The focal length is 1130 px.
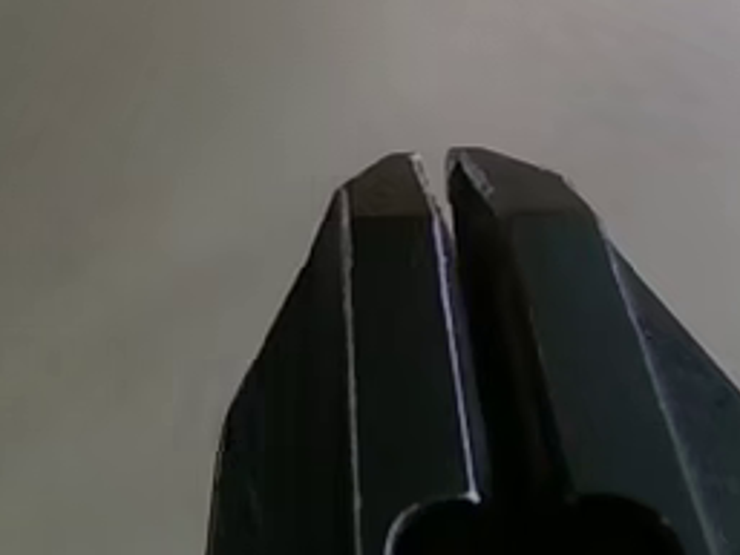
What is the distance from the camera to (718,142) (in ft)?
0.625

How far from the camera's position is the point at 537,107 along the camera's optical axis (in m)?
0.198

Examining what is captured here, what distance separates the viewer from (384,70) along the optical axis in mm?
204

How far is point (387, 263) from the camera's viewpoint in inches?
3.01

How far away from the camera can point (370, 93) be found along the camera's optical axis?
7.95 inches

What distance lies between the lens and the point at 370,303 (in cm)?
7.3

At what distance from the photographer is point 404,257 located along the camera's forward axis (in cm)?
7.7

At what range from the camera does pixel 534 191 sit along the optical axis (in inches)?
3.25

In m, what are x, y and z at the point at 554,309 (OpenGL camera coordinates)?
(0.011, -0.002, -0.071)

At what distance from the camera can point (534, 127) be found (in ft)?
0.642
